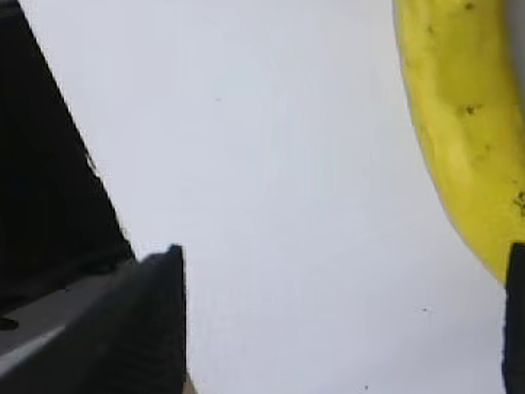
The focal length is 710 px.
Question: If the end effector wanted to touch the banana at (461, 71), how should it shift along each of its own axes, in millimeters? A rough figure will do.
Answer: 36 mm to the right, 9 mm up, 93 mm forward.

